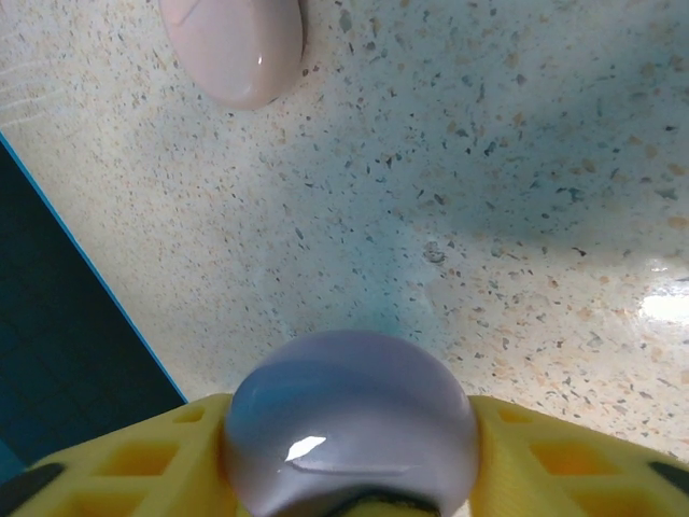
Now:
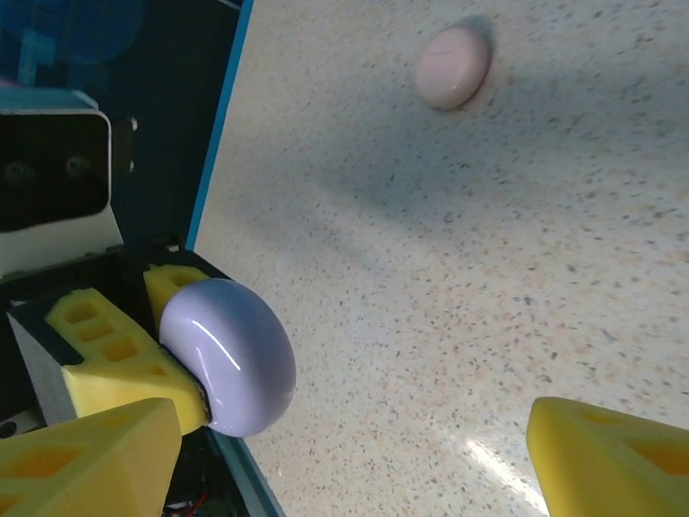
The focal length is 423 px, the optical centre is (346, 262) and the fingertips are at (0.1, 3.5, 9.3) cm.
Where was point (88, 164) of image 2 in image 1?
out of view
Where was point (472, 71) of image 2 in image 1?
[269, 9]
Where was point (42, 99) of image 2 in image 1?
out of view
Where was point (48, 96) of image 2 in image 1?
out of view
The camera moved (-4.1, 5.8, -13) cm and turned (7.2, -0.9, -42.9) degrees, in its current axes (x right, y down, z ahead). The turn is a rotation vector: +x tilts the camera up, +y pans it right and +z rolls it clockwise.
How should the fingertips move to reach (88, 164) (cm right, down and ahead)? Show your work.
Same point in image 1: out of view, so can't triangulate
Depth ≈ 15.4 cm
Right of the camera = (x - centre x) · depth / focal length = (88 - 346) · 15.4 / 423 = -9.4 cm
Down from the camera = (y - centre y) · depth / focal length = (164 - 262) · 15.4 / 423 = -3.6 cm
From the fingertips = (right, down, depth) - fingertips = (-9.4, -3.6, 15.4) - (0.1, 3.5, 9.3) = (-9.5, -7.1, 6.1) cm
Between the fingers? no
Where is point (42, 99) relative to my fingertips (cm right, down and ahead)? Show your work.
Same point in image 1: out of view, so can't triangulate
Depth ≈ 14.4 cm
Right of the camera ≈ -10.5 cm
Down from the camera ≈ -5.6 cm
From the fingertips = (right, down, depth) - fingertips = (-10.5, -5.6, 14.4) - (0.1, 3.5, 9.3) = (-10.6, -9.1, 5.1) cm
Between the fingers? no
